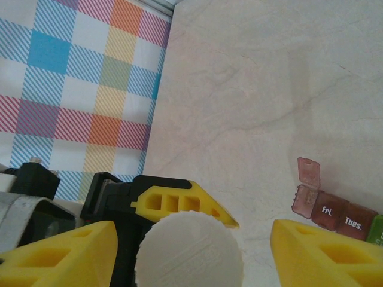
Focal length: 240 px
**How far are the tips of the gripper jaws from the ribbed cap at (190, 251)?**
It's 0.7 cm.

